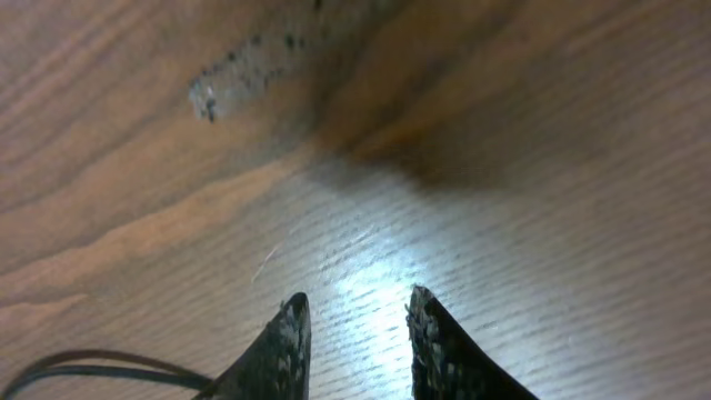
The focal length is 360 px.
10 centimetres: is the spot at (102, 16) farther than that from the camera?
yes

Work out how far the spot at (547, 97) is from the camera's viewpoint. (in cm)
11.3 centimetres

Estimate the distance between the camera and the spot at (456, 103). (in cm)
11.8 centimetres

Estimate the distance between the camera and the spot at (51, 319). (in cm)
17.0 centimetres

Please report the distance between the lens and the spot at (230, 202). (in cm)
13.9 centimetres

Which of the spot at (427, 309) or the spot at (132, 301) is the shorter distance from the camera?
the spot at (427, 309)

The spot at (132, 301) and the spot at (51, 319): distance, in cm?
4.8 centimetres

